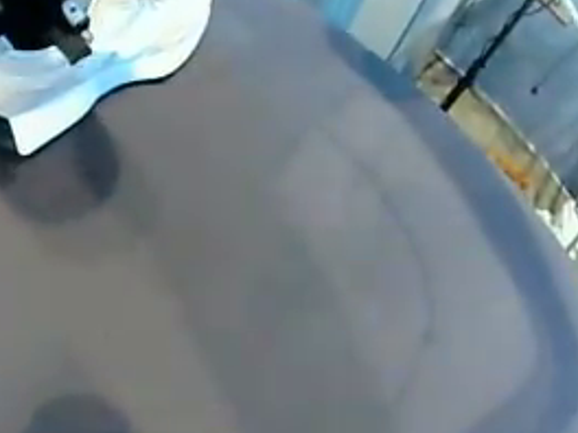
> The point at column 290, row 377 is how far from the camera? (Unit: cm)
I'd say 31.5 cm.
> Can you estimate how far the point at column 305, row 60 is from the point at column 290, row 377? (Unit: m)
Roughly 0.348 m in a straight line.
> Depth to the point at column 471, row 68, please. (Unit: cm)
Estimated at 129.3 cm.
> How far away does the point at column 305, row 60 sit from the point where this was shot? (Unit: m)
The point at column 305, row 60 sits about 0.509 m away.
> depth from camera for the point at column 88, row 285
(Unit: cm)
Roughly 29.3 cm.
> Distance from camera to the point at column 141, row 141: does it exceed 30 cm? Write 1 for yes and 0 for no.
1
